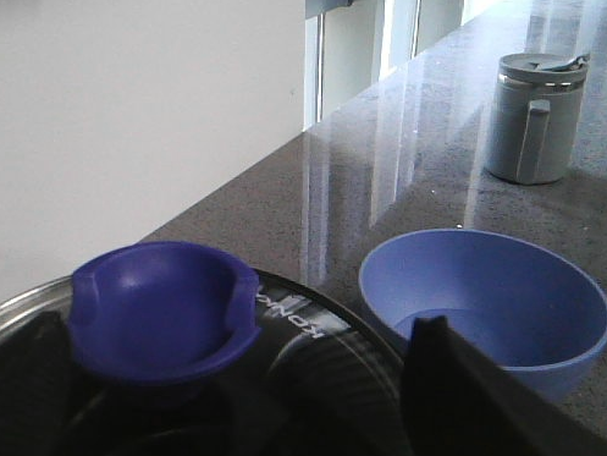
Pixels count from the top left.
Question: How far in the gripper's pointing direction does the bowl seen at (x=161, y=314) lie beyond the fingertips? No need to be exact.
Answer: 6 centimeters along the approach axis.

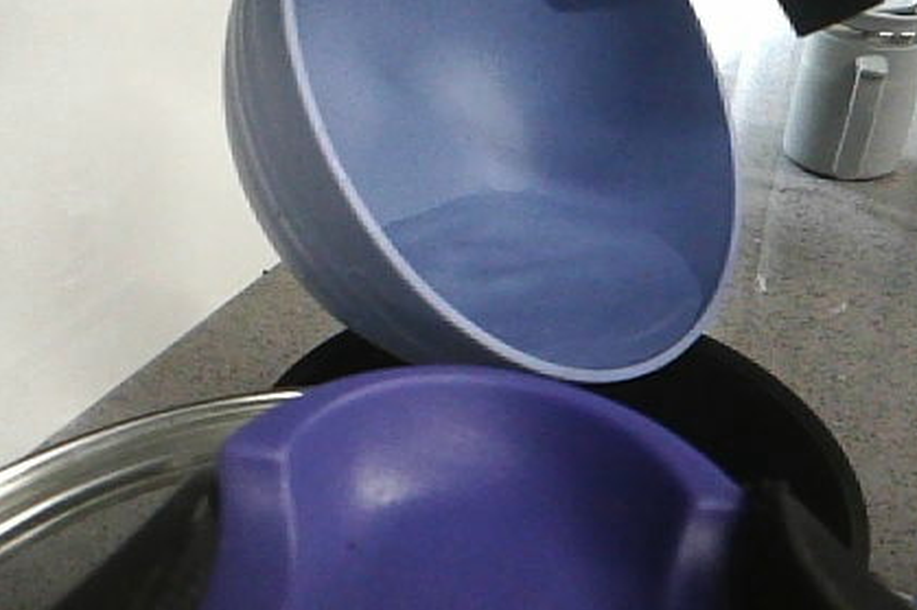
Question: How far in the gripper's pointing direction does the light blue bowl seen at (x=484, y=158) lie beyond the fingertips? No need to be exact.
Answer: 21 centimeters along the approach axis.

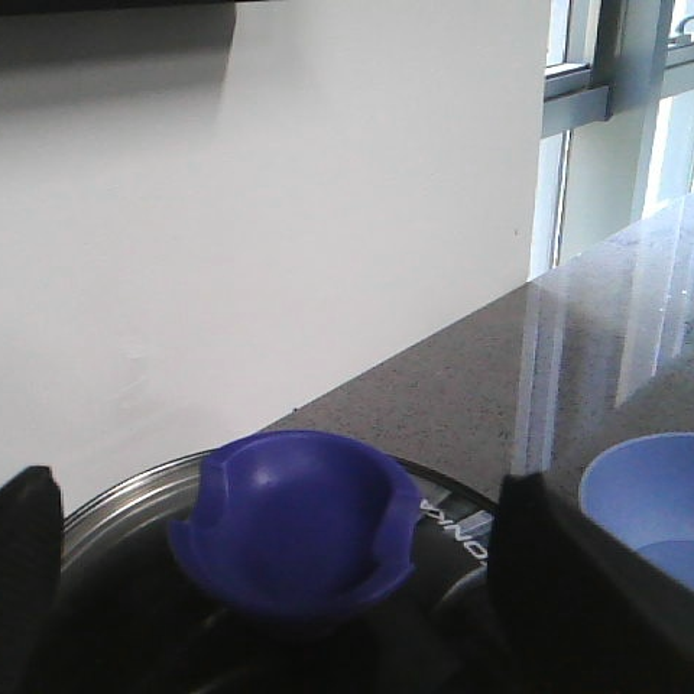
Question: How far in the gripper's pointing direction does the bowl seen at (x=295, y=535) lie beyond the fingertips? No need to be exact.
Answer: 5 centimeters along the approach axis.

